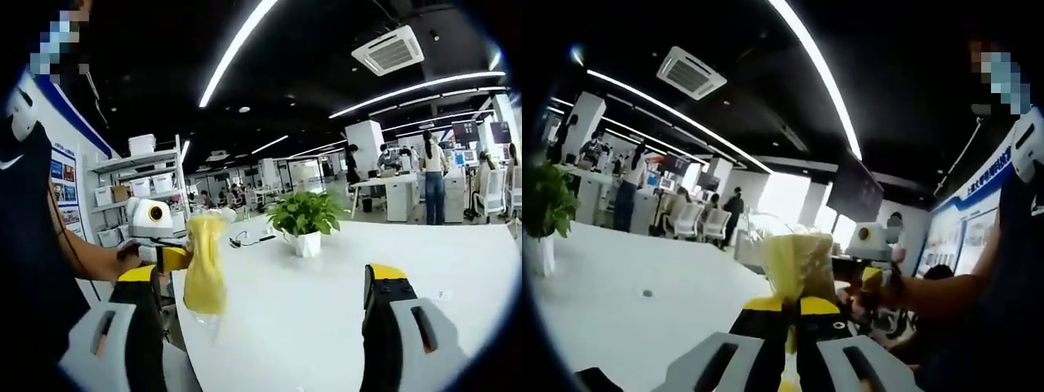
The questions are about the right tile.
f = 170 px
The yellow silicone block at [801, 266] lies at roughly eleven centimetres from the camera.
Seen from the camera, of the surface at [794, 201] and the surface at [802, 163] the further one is the surface at [794, 201].
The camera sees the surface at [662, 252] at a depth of sixty-seven centimetres.
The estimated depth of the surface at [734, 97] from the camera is two hundred thirty-nine centimetres.
